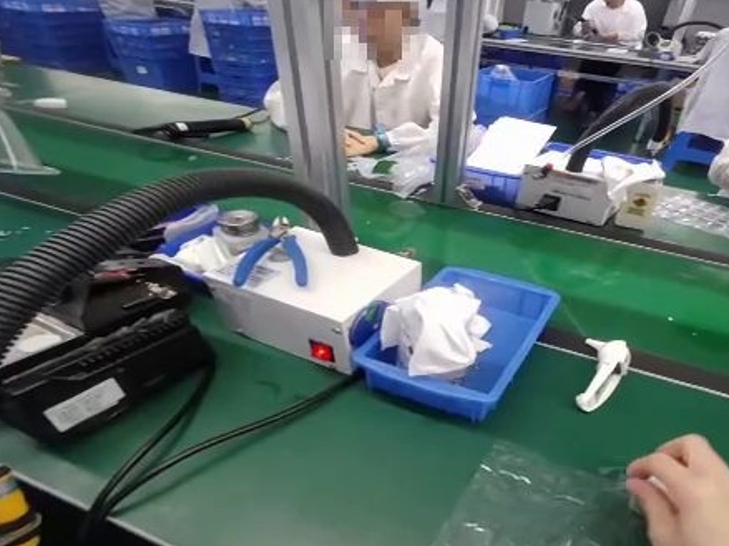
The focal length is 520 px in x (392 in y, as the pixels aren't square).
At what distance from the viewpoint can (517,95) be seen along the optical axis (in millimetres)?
2987

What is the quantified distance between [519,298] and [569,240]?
39.0 centimetres

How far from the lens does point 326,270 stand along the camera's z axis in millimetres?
519

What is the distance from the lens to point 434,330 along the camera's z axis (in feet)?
1.34

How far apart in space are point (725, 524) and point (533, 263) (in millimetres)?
705

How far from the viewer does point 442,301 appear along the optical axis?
42.0 centimetres

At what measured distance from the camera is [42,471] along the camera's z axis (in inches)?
17.94

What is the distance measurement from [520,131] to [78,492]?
99.9cm

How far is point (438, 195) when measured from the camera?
0.91 m

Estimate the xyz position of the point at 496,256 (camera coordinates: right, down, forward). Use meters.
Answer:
(0.247, -0.043, 0.938)

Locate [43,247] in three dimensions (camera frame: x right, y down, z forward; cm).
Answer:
(-16.6, -1.7, 32.1)

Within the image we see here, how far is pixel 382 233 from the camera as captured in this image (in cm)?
163.8

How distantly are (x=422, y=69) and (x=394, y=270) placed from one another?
93.1 centimetres

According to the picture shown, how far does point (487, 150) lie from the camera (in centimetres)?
101.7

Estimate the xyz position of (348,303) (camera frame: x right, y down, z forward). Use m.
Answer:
(-0.011, 0.036, 0.470)

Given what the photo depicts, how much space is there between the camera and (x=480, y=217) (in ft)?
3.01
